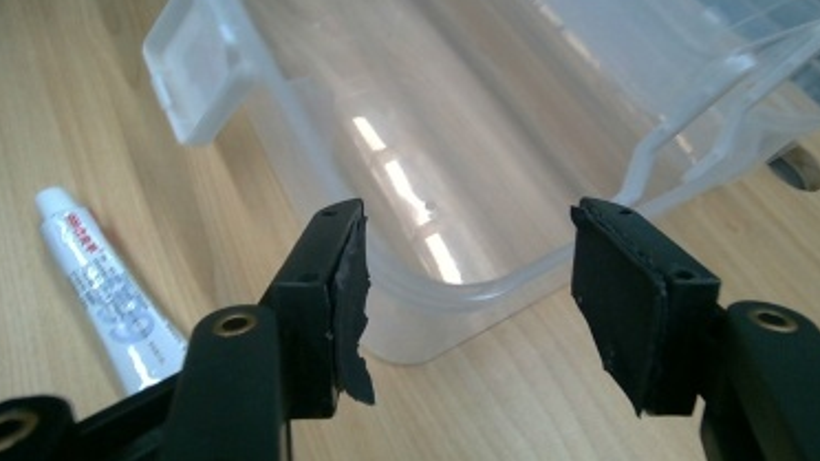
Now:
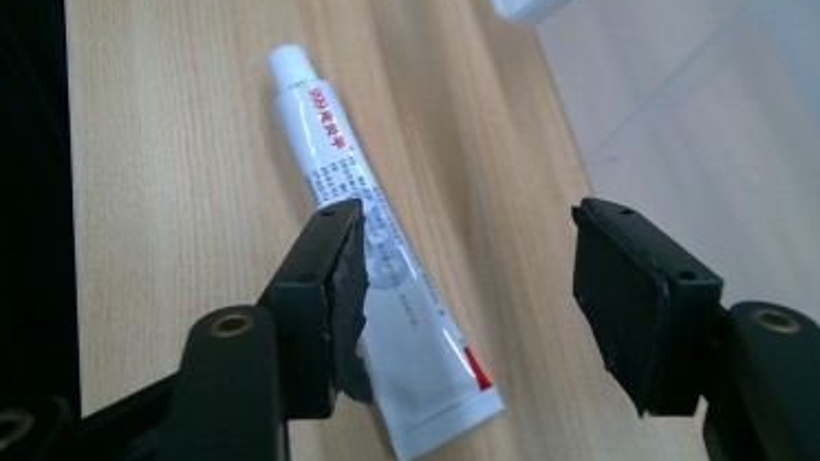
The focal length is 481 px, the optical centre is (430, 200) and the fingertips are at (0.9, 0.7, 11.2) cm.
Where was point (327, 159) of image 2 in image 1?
[83, 261]
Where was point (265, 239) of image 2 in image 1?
[45, 332]
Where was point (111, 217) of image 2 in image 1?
out of view
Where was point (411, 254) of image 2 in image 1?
[158, 313]
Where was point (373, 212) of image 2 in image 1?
[122, 290]
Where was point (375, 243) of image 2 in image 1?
[126, 311]
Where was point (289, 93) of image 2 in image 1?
[50, 221]
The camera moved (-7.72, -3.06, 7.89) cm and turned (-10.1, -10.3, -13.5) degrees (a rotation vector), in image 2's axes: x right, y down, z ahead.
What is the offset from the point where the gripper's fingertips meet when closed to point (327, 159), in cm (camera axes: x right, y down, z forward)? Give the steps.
In image 1: (83, 261)
Lens distortion: small
With the camera's turn undone = (83, 261) rotated by (10.1, 10.3, 13.5) degrees = (204, 109)
Shift in x = 204 − 327 = -123 px
Pixels from centre = 204 − 430 = -226 px
Depth = (focal length × move right − pixels from centre × move ahead) ÷ shift = (481 × (-7.72) − (-226) × 7.89) ÷ (-123) = (-3713.32 − (-1783.14)) ÷ (-123) = -1930.18 ÷ (-123) = 15.7 cm
Right of the camera = (x − centre x) × depth ÷ focal length = (327 − 430) × 15.7 ÷ 481 = -3.4 cm
Down from the camera = (y − centre y) × depth ÷ focal length = (159 − 200) × 15.7 ÷ 481 = -1.3 cm
Offset = (right, down, depth) − fingertips = (-3.4, -1.3, 15.7) − (0.9, 0.7, 11.2) = (-4.3, -2.0, 4.5) cm
If I closed now, would that point be between the fingertips? no
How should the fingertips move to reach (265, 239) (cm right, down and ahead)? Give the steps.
In image 1: (45, 332)
Lens distortion: small
With the camera's turn undone = (45, 332) rotated by (10.1, 10.3, 13.5) degrees = (167, 164)
Shift in x = 167 − 265 = -98 px
Pixels from centre = 167 − 430 = -263 px
Depth = (focal length × move right − pixels from centre × move ahead) ÷ shift = (481 × (-7.72) − (-263) × 7.89) ÷ (-98) = (-3713.32 − (-2075.07)) ÷ (-98) = -1638.25 ÷ (-98) = 16.7 cm
Right of the camera = (x − centre x) × depth ÷ focal length = (265 − 430) × 16.7 ÷ 481 = -5.7 cm
Down from the camera = (y − centre y) × depth ÷ focal length = (239 − 200) × 16.7 ÷ 481 = 1.4 cm
Offset = (right, down, depth) − fingertips = (-5.7, 1.4, 16.7) − (0.9, 0.7, 11.2) = (-6.6, 0.7, 5.5) cm
If I closed now, would that point be between the fingertips? no
